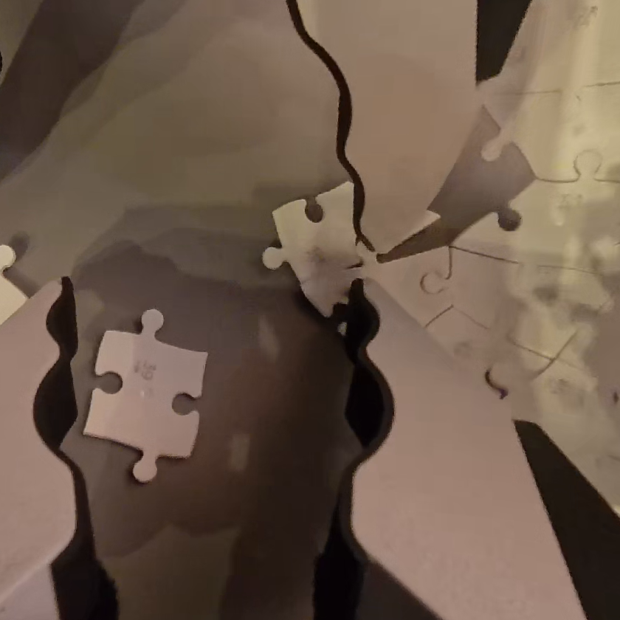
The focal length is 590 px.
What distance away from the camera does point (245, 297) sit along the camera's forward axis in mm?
156

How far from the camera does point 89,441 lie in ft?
0.45

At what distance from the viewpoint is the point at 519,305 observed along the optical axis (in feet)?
0.54

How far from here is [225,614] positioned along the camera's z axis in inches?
5.23

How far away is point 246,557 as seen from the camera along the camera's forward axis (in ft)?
0.45

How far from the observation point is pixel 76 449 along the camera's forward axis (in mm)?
137

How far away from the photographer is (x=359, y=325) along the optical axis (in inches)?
5.09

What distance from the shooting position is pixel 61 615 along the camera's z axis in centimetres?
6.6
